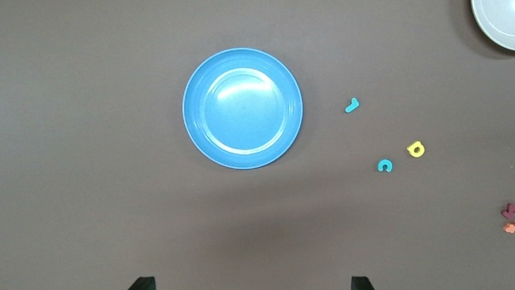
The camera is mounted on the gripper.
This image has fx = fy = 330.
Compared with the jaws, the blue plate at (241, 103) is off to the left.
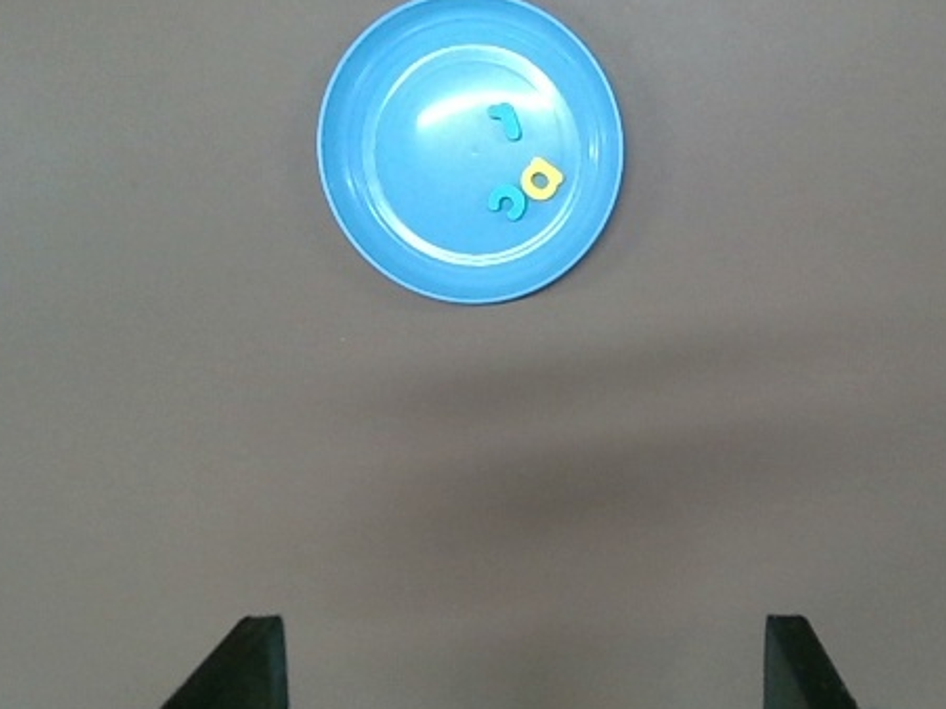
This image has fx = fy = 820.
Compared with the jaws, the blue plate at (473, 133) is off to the left.
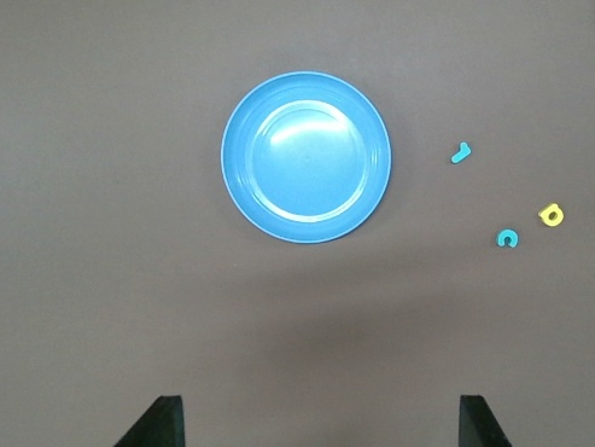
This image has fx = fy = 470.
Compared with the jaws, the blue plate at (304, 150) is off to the left.
